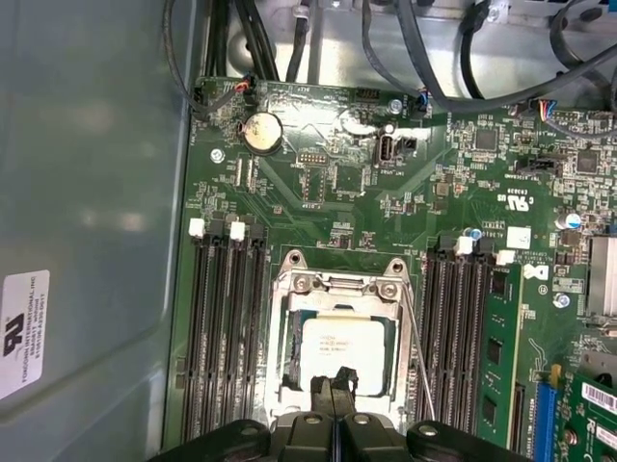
Please tell me the depth of the spot at (413, 207) as seen from the camera. -> It's roughly 8.2 inches from the lens.
What's the spatial distance between the spot at (413, 207) and the spot at (461, 127)? -> About 2.1 inches apart.
How far apart are the spot at (443, 255) and the spot at (514, 201) in real space, point to point? -> Around 2.2 inches.
Can you tell how far the spot at (514, 201) is from the camera? -> Roughly 8.3 inches.
Find the distance between the spot at (443, 255) and the camera. -> Approximately 7.7 inches.
